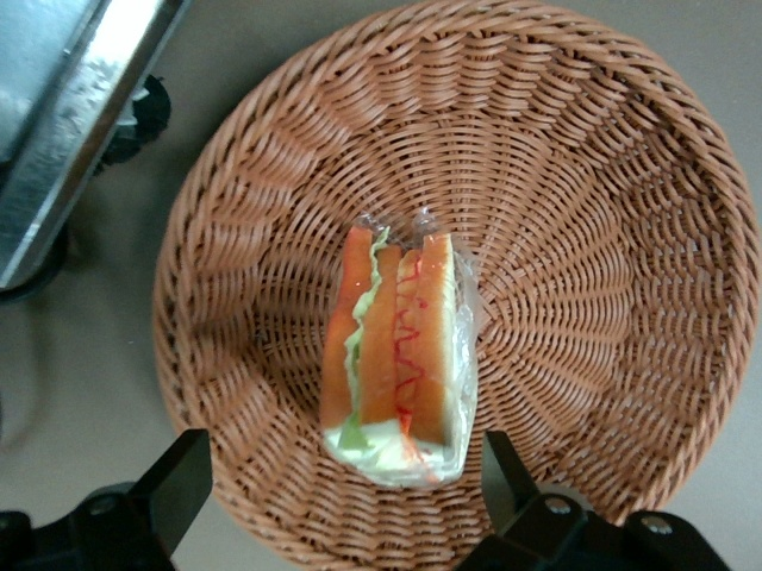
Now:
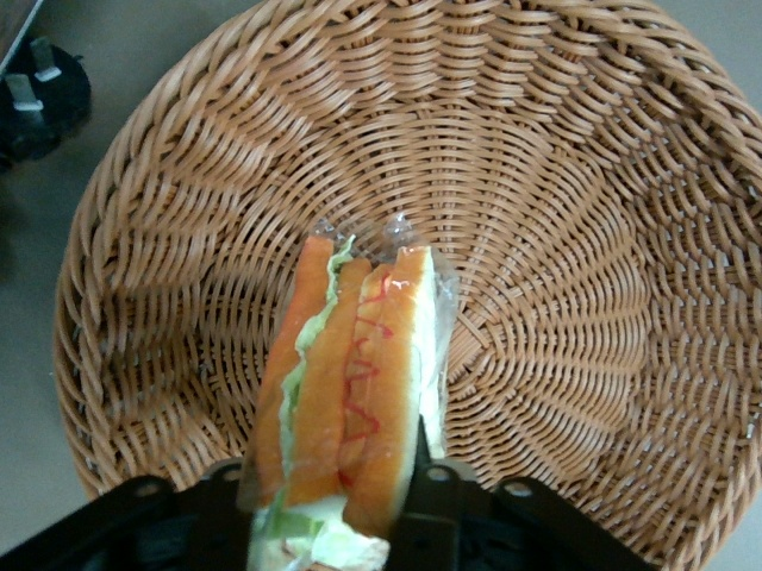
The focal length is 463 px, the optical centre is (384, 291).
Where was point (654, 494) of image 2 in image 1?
[633, 441]
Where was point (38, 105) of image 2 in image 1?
[133, 121]
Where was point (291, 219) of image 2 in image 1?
[333, 212]
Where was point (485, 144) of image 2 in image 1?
[495, 148]
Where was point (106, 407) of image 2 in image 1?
[192, 365]
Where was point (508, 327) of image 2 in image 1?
[514, 302]
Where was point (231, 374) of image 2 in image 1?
[282, 342]
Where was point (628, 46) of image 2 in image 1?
[614, 72]
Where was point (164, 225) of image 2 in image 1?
[236, 218]
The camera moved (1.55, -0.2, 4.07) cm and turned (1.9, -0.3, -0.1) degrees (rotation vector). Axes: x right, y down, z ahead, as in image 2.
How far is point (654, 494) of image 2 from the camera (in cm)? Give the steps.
Same point in image 1: (633, 441)
Lens distortion: small
Without the rotation = (633, 441) rotated by (-1.9, 0.3, 0.1) degrees = (639, 459)
Disparity in y = 459 - 494 = -35 px
Pixels from centre = 459 - 291 = 168 px
Depth = (focal length · move down - pixels from centre · move ahead) / disparity = (463 · (-0.2) - 168 · 4.07) / (-35) = (-92.6 - 683.76) / (-35) = -776.36 / (-35) = 22.2 cm
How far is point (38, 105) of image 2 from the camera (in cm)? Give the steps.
Same point in image 1: (133, 121)
Lens distortion: small
Without the rotation = (133, 121) rotated by (-1.9, 0.3, 0.1) degrees = (139, 138)
Disparity in x = 139 - 38 = 101 px
Pixels from centre = 139 - 384 = -245 px
Depth = (focal length · move right - pixels from centre · move ahead) / disparity = (463 · 1.55 - (-245) · 4.07) / 101 = (717.65 - (-997.15)) / 101 = 1714.8 / 101 = 17.0 cm
